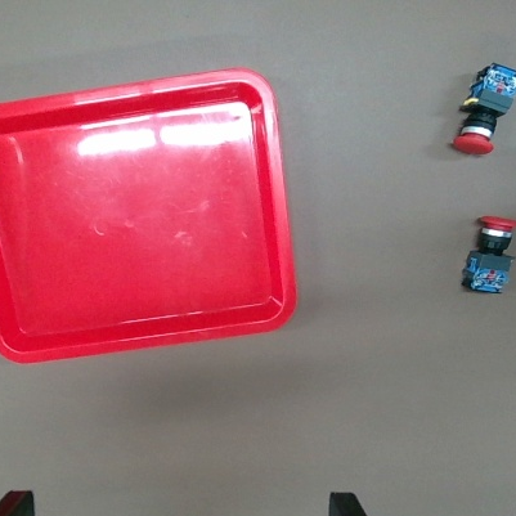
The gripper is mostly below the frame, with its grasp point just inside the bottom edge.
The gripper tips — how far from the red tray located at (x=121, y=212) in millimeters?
~409 millimeters.
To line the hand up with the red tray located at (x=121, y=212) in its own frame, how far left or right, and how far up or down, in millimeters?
Left 89 millimeters and up 137 millimeters.
